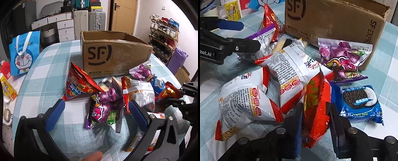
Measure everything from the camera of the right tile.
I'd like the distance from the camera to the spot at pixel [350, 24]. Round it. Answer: 17cm
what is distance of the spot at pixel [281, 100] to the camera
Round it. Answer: 16cm
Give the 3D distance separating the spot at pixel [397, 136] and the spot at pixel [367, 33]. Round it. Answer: 16cm
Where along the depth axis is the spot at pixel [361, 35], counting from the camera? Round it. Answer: 17cm
